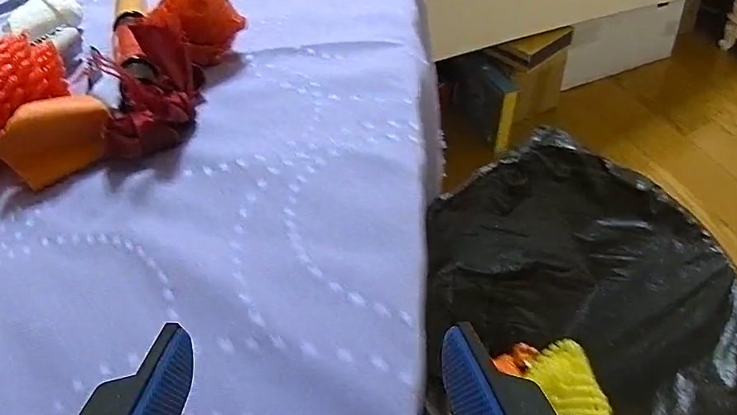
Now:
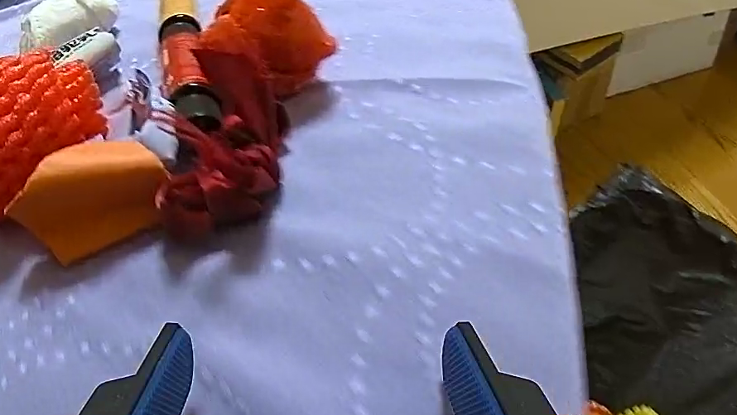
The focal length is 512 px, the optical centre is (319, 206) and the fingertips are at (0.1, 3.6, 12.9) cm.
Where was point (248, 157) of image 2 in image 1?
[170, 100]
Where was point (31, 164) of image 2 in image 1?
[11, 113]
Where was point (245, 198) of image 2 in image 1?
[165, 127]
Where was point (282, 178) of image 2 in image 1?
[196, 117]
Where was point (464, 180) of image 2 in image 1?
[336, 110]
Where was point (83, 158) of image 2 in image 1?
[49, 105]
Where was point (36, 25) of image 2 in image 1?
[15, 26]
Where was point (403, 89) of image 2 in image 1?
[300, 52]
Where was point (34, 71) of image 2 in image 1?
[14, 48]
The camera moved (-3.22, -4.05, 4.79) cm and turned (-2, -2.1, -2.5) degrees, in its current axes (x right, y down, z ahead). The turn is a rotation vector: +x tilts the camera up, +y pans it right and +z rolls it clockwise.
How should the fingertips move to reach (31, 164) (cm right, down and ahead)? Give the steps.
Same point in image 1: (11, 113)
Lens distortion: too large to triangulate
Depth ≈ 16.0 cm
Right of the camera ≈ -10.2 cm
Down from the camera ≈ -1.5 cm
From the fingertips = (right, down, depth) - fingertips = (-10.2, -1.5, 16.0) - (0.1, 3.6, 12.9) = (-10.3, -5.1, 3.1) cm
Is that point where the fingertips would close? no
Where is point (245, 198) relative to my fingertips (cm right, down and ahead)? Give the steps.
Same point in image 1: (165, 127)
Lens distortion: small
Without the rotation = (165, 127) rotated by (2, 2.1, 2.5) degrees = (188, 103)
Parallax in y = 103 - 198 = -95 px
Pixels from centre = 103 - 206 = -103 px
Depth = (focal length · move down - pixels from centre · move ahead) / parallax = (512 · (-4.05) - (-103) · 4.79) / (-95) = (-2073.6 - (-493.37)) / (-95) = -1580.23 / (-95) = 16.6 cm
Right of the camera = (x - centre x) · depth / focal length = (245 - 319) · 16.6 / 512 = -2.4 cm
Down from the camera = (y - centre y) · depth / focal length = (198 - 206) · 16.6 / 512 = -0.3 cm
From the fingertips = (right, down, depth) - fingertips = (-2.4, -0.3, 16.6) - (0.1, 3.6, 12.9) = (-2.5, -3.9, 3.7) cm
Is that point where the fingertips would close? no
